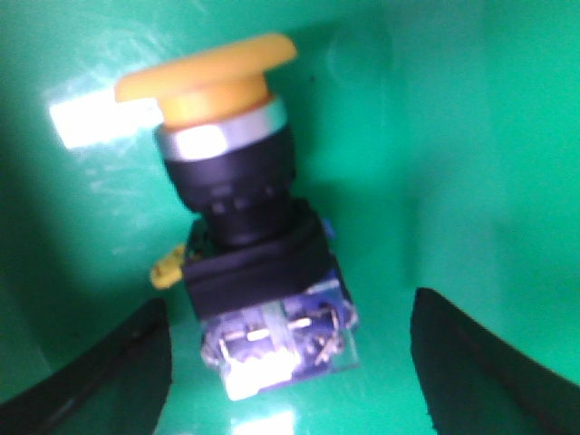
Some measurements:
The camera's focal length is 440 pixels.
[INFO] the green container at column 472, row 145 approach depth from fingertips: 27mm
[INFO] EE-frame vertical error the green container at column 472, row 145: 43mm up
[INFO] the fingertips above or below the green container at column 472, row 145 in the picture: Below
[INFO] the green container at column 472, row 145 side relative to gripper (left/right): Right
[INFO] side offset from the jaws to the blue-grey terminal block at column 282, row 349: 4mm to the left
